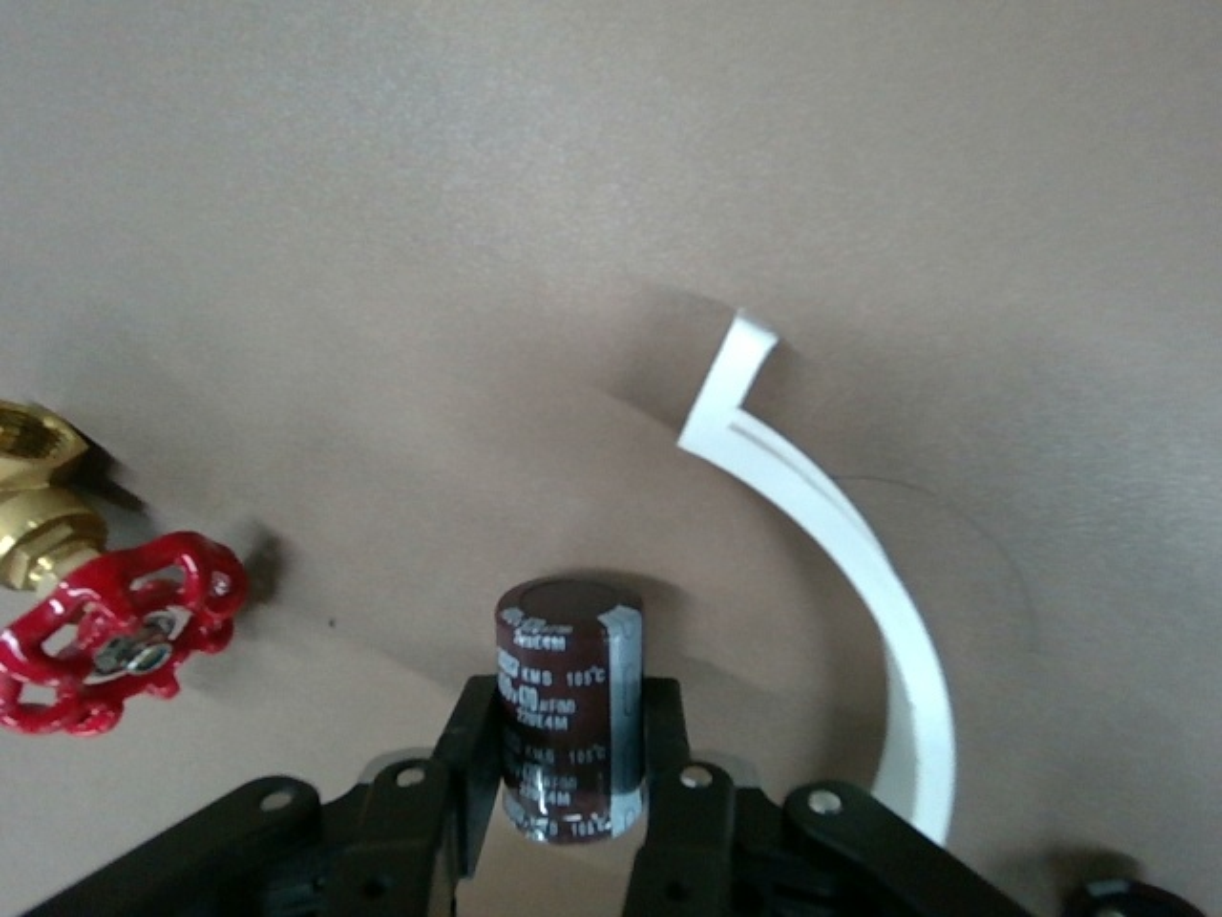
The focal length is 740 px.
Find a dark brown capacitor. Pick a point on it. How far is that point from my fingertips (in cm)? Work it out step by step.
Where the fingertips would meet: pixel (570, 746), depth ≈ 16.4 cm
Dark brown capacitor: pixel (568, 703), depth ≈ 14.0 cm
Forward = object depth − fingertip depth = 14.0 − 16.4 = -2.4 cm
Right of the fingertips ≈ 0.1 cm
Down from the fingertips ≈ -1.7 cm
Total distance = √(forward² + right² + down²) = √((-2.4)² + 0.1² + (-1.7)²) = 2.9 cm
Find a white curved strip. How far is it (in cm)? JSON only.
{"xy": [862, 574], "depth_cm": 14.0}
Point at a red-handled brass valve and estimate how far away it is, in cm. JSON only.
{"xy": [113, 633], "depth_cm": 14.3}
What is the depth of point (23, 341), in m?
0.173
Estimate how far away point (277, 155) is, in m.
0.156
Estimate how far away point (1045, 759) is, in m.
0.165
